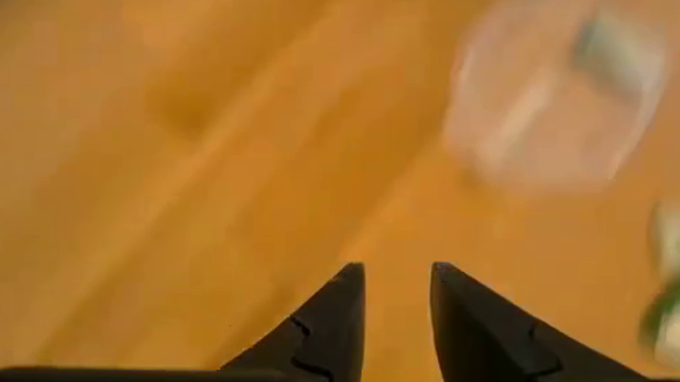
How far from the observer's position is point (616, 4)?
26.8 centimetres

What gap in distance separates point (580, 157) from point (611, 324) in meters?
0.09

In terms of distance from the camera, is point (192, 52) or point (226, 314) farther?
point (192, 52)

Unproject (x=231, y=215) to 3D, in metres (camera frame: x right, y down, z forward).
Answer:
(-0.053, 0.012, 0.214)

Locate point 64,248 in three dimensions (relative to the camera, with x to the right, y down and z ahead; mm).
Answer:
(-128, 27, 203)

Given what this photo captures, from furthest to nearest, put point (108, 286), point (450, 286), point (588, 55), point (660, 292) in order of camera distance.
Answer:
1. point (588, 55)
2. point (660, 292)
3. point (108, 286)
4. point (450, 286)

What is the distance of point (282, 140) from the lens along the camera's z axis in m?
0.23

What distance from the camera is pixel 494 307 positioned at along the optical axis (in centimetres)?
7.8

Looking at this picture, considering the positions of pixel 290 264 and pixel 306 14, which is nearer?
pixel 290 264

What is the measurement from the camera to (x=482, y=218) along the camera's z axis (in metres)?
0.23

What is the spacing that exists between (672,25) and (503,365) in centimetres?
30.2

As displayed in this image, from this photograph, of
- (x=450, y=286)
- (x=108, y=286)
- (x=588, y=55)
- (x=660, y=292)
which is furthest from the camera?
(x=588, y=55)

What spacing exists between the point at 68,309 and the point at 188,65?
131 millimetres

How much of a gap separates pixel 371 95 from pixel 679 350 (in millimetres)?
206

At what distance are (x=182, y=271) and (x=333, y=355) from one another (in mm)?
162

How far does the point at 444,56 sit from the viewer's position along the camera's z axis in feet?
0.81

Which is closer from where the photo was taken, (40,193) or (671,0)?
(40,193)

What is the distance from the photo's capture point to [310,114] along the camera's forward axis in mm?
231

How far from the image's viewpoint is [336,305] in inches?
3.11

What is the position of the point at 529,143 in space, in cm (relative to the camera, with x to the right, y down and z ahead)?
(10.4, -2.6, 24.0)

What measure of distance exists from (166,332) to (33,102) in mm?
132

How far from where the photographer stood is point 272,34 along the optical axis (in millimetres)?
241

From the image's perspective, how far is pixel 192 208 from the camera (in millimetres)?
213
